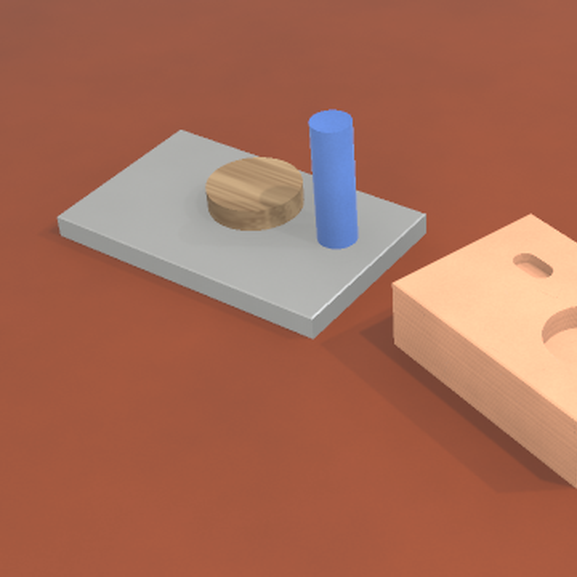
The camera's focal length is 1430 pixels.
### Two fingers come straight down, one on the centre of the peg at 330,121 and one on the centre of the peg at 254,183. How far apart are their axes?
4 centimeters

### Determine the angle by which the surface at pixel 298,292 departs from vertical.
90 degrees

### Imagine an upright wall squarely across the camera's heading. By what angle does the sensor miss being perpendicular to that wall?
53 degrees

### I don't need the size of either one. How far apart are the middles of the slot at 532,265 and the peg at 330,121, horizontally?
7 centimeters

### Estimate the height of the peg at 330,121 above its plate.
4 centimeters

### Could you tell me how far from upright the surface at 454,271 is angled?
90 degrees

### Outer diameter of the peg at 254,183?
3 centimeters

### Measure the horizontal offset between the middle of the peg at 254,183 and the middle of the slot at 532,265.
11 centimeters

